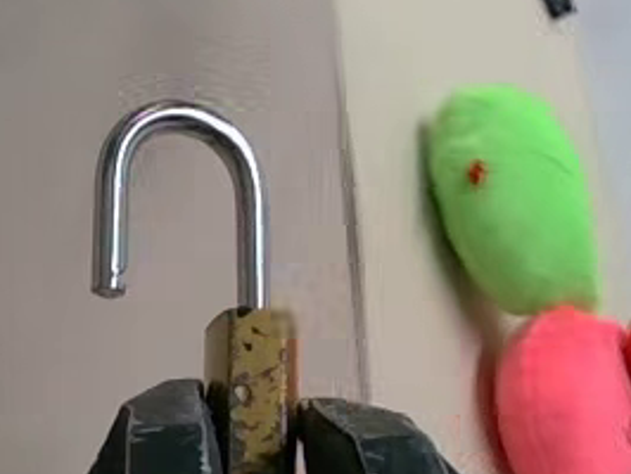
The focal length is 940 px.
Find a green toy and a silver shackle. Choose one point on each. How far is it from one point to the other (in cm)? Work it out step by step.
Green toy: pixel (508, 176), depth ~ 34.7 cm
Silver shackle: pixel (202, 122), depth ~ 11.8 cm
Gap across the image ~ 12.4 cm
Depth gap = 34.7 - 11.8 = 22.9 cm
Straight-line distance = sqrt(gap across the image**2 + depth gap**2) = sqrt(12.4**2 + 22.9**2) = 26.0 cm
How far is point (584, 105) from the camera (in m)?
0.68
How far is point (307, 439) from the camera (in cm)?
9.6
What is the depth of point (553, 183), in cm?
35.8
